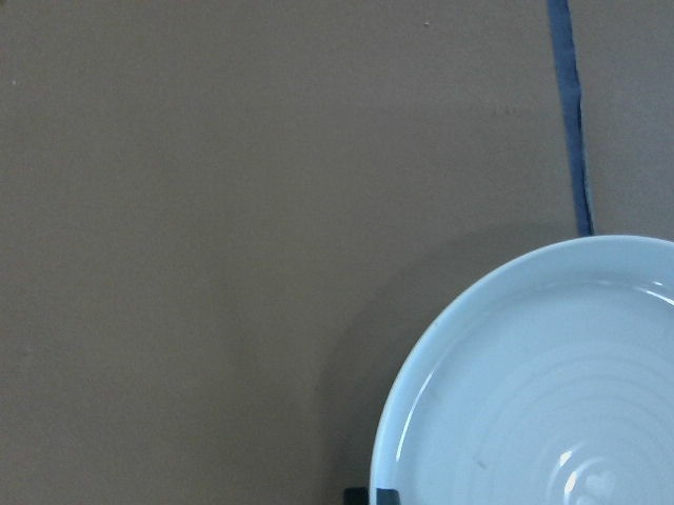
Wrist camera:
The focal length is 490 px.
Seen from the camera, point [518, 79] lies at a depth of 0.197 m.
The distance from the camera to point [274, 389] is 0.167 m.
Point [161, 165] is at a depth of 0.170 m.
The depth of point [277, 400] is 0.166 m.
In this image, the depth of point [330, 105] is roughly 0.182 m.
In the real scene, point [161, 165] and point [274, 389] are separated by 0.086 m, point to point.
